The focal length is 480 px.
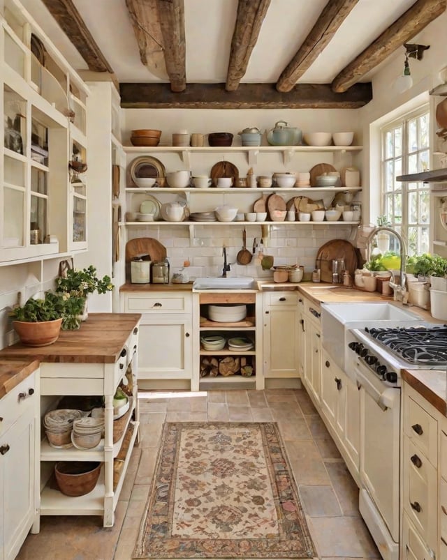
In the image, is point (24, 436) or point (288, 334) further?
point (288, 334)

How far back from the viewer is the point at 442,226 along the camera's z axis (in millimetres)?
3020

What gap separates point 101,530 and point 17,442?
0.72 meters

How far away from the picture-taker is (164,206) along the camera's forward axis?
15.1 ft

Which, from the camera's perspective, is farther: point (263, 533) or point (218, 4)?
point (218, 4)

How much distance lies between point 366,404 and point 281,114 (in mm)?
3279

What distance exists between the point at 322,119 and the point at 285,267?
151cm

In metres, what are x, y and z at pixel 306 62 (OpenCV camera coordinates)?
(0.62, -1.62, 3.57)

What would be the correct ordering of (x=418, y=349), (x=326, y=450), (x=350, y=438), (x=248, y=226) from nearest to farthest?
(x=418, y=349) → (x=350, y=438) → (x=326, y=450) → (x=248, y=226)

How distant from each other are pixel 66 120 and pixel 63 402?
1606mm

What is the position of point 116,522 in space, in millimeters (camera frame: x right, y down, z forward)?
(-532, 1213, 2389)

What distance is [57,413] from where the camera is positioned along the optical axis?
7.93 feet

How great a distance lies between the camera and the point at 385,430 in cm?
200

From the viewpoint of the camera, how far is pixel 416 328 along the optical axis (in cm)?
244

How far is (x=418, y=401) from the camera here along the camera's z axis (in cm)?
172

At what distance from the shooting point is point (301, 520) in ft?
7.89

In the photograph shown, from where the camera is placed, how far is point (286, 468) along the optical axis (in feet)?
9.57

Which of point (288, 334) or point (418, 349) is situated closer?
point (418, 349)

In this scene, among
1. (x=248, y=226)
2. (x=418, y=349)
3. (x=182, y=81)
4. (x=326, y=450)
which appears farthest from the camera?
(x=248, y=226)

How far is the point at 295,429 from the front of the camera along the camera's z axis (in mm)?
3506

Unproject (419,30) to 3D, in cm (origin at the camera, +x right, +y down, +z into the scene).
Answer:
(125, -160, 306)

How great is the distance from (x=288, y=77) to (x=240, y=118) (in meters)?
0.83

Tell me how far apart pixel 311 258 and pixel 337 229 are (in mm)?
397
